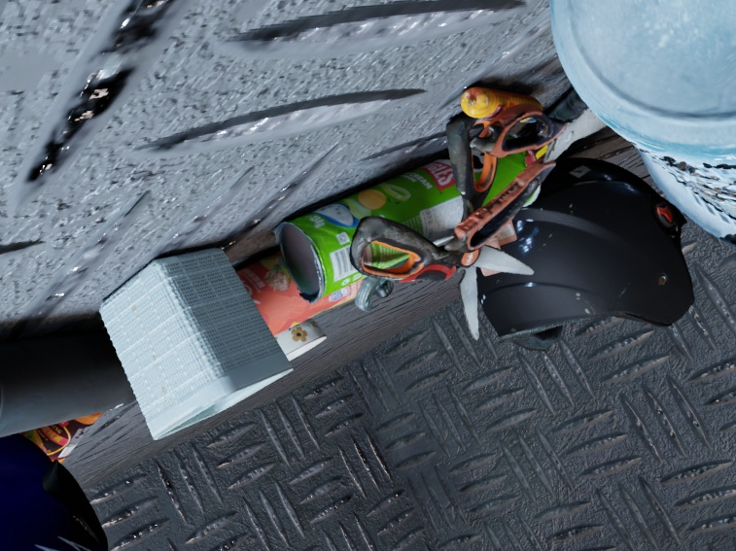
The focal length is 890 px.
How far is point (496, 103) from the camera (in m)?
0.66
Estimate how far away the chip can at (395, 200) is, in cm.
75.1
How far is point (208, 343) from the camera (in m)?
0.62
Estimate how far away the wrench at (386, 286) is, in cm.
87.3
